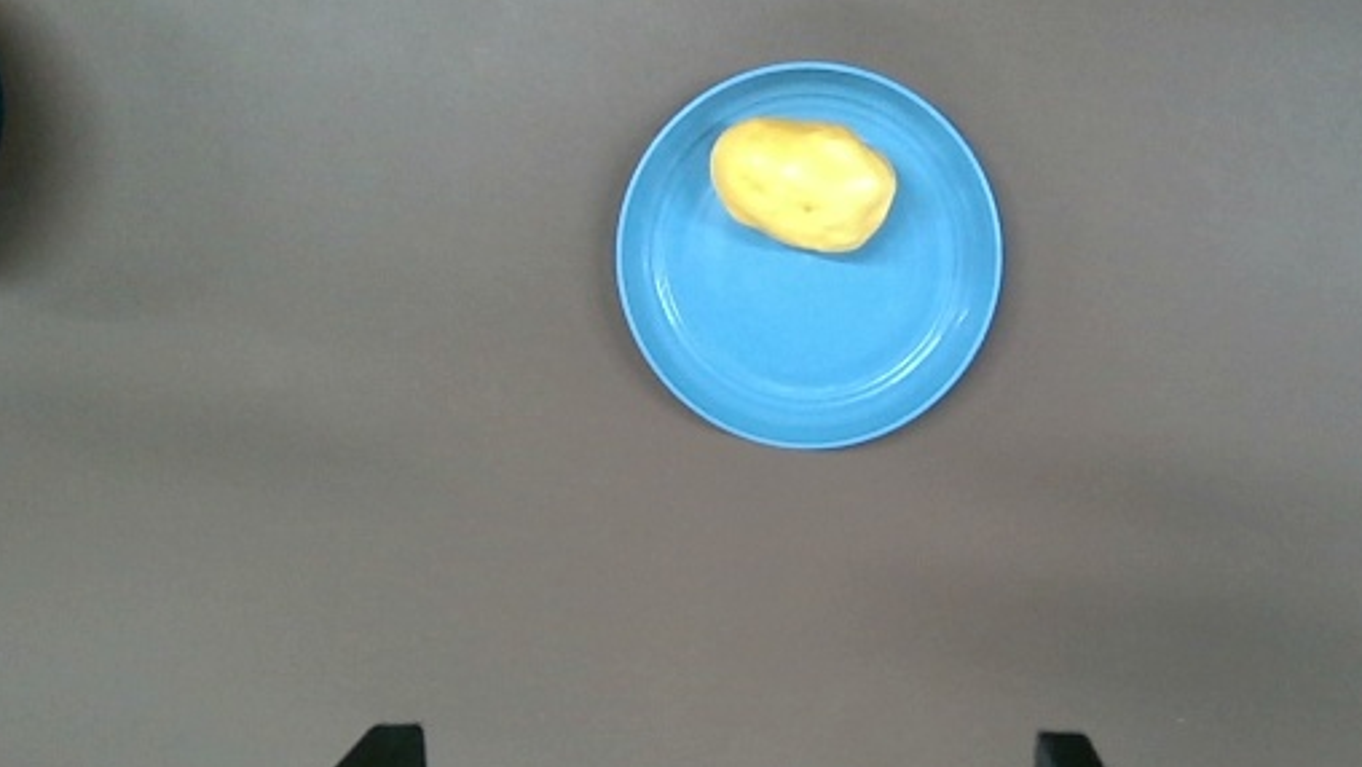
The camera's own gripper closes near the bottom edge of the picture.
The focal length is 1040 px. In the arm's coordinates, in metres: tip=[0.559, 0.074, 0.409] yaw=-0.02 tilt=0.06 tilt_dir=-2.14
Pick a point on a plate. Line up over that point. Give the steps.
Plate: pixel (792, 347)
Going straight down, the gripper lands at: (803, 365)
Error right in the image ≈ -0.006 m
Error up in the image ≈ 0.010 m
Image right, in the arm's axes = (cos(yaw), sin(yaw)) = (cos(-0.02), sin(-0.02)) = (1.000, -0.020)
Image up, in the arm's axes = (-sin(yaw), cos(yaw)) = (0.020, 1.000)
Move = error right · image right + error up · image up = -0.006 · (1.000, -0.020) + 0.010 · (0.020, 1.000) = (-0.006, 0.010) m
Target = tip + move = (0.559, 0.074) + (-0.006, 0.010) = (0.553, 0.084) m
Distance to move = √((-0.006)² + 0.010²) = 0.012 m
Lined up to begin with (within 0.02 m)? 0.012 < 0.02, so yes
